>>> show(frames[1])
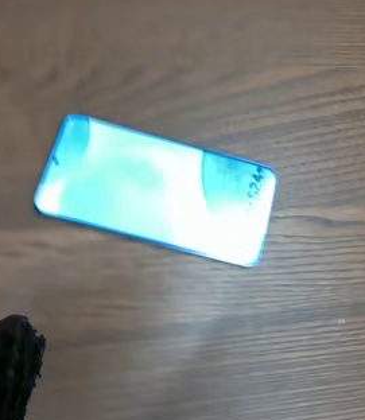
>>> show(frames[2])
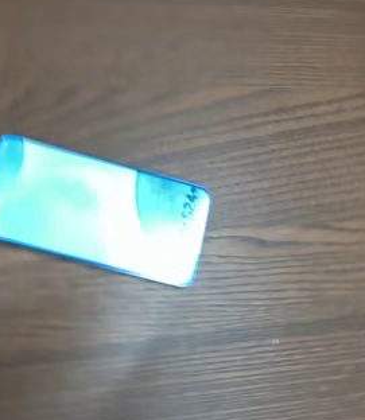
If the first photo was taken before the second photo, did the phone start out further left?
no
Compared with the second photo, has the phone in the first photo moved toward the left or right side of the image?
right
